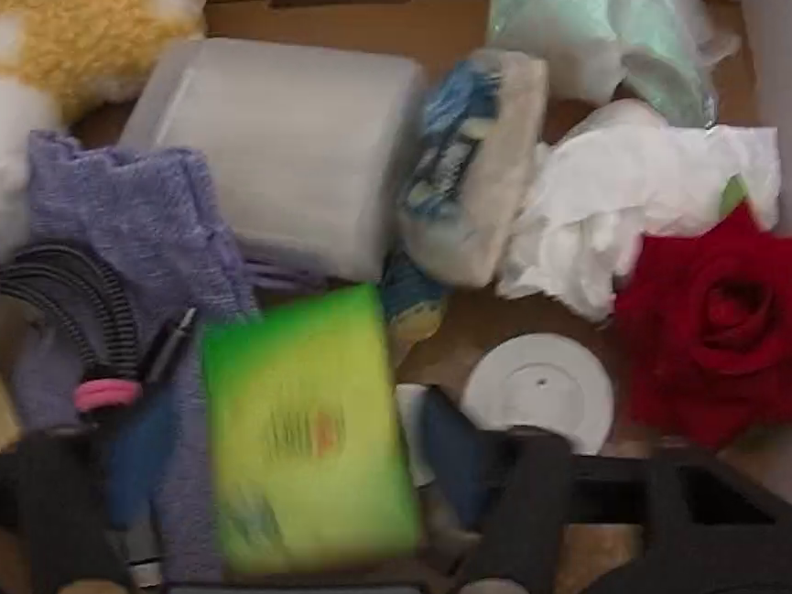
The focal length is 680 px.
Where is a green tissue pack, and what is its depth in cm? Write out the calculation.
Position in the image: (309, 429)
Edges: (208, 452), (397, 418)
Size in the image = √((397 - 208)² + (452 - 418)²) = 192 px
True size ≈ 3.9 cm
Depth = focal length · true size / size in the image = 680 · 3.9 / 192 = 13.8 cm
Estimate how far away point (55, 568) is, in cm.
6.0
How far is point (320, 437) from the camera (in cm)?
13.0
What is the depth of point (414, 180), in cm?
17.6
